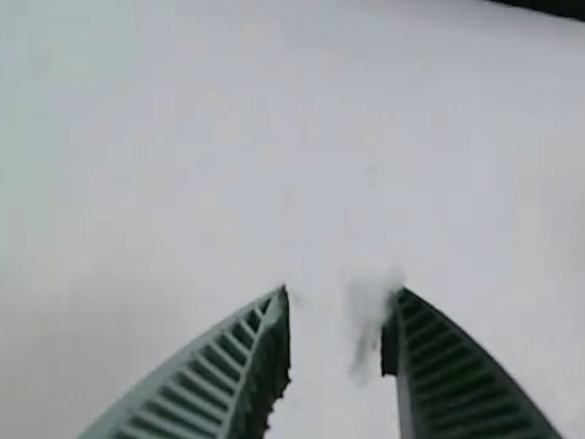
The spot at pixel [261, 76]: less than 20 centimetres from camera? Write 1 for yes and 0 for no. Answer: 0
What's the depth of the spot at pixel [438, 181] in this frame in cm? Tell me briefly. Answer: The distance between the lens and the spot at pixel [438, 181] is 30.7 centimetres.
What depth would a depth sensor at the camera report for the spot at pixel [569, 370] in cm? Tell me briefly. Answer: The camera is separated from the spot at pixel [569, 370] by 25.0 centimetres.
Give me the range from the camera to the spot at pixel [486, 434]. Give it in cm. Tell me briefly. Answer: The estimated depth of the spot at pixel [486, 434] from the camera is 8.7 centimetres.
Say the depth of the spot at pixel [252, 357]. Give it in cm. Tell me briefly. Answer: Seen from the camera, the spot at pixel [252, 357] lies at a depth of 10.6 centimetres.
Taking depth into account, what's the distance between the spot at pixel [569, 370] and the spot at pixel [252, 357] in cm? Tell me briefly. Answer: Straight-line distance, the spot at pixel [569, 370] to the spot at pixel [252, 357]: 19.3 centimetres.
